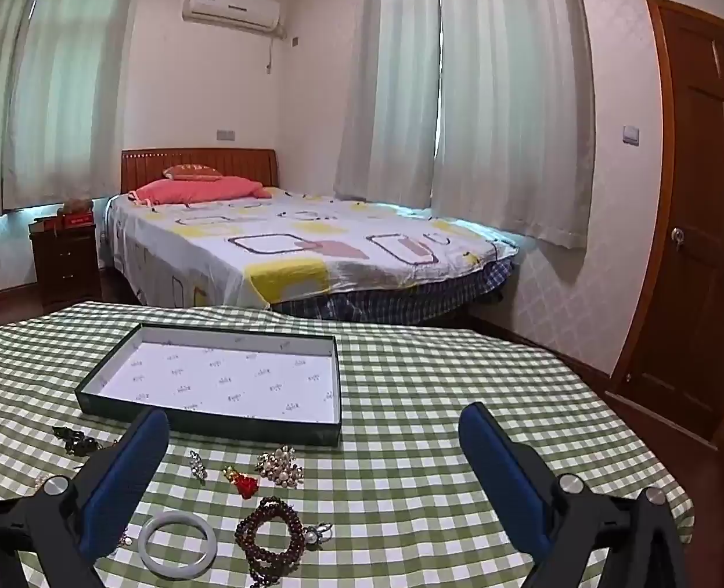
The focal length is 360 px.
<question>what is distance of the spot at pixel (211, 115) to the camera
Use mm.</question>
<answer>2429 millimetres</answer>
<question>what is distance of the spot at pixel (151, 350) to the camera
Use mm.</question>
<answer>487 millimetres</answer>
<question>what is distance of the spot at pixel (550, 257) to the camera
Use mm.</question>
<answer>1575 millimetres</answer>
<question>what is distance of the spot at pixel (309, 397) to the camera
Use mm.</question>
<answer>443 millimetres</answer>
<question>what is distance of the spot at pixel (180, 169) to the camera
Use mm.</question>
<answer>2084 millimetres</answer>
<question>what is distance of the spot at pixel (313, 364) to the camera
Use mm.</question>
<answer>518 millimetres</answer>
